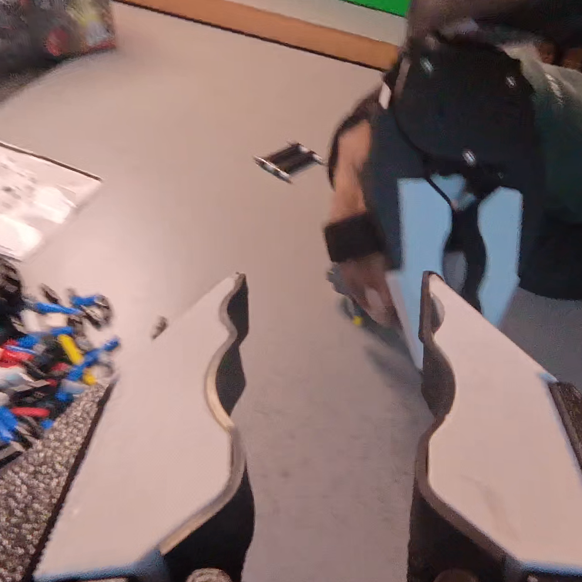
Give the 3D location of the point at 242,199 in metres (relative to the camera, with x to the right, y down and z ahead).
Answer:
(-0.036, -0.074, 0.413)

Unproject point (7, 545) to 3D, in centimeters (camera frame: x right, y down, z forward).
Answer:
(-3.8, 3.5, 6.6)

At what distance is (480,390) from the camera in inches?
3.41

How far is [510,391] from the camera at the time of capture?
8.6 cm

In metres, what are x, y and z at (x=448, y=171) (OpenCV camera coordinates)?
(0.078, -0.057, 0.226)

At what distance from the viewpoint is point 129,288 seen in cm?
32.8

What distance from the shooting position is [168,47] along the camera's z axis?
1.978 feet

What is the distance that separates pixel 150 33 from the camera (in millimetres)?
628

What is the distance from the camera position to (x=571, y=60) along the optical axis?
50.56 inches

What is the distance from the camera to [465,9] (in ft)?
0.596

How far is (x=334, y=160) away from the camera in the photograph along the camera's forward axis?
0.889 ft

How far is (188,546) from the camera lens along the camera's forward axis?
0.064 meters
